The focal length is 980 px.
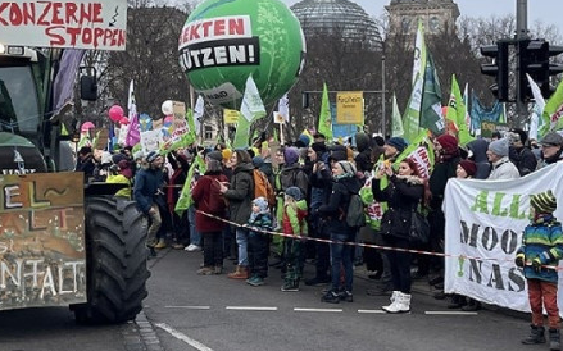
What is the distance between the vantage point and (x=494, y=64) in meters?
14.8

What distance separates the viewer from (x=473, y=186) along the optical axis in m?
11.5

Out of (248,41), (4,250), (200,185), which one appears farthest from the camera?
(248,41)

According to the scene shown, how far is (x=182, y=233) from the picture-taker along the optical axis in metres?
18.6

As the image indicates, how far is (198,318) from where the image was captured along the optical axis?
1040 centimetres

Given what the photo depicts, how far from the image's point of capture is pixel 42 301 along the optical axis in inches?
348

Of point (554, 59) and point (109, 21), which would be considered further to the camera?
point (554, 59)

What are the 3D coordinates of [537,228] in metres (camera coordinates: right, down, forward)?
(2.47, 0.51, 9.81)

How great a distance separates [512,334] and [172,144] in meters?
11.2

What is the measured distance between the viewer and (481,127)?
71.8 ft

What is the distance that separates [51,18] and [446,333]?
16.1 ft

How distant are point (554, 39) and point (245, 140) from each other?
62.2 meters

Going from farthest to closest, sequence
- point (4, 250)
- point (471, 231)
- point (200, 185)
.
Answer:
point (200, 185), point (471, 231), point (4, 250)

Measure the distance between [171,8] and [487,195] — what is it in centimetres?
5122

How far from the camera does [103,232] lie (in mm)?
9089

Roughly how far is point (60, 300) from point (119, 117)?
2146cm

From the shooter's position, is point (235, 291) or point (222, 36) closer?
point (235, 291)

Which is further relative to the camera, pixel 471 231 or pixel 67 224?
pixel 471 231

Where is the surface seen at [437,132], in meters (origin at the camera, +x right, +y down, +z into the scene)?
(2.42, -0.68, 15.55)

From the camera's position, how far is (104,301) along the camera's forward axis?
918 cm

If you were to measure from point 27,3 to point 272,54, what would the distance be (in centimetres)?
1373

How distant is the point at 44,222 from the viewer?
8.83 metres

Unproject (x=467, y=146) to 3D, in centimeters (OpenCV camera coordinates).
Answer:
(278, -44, 1506)
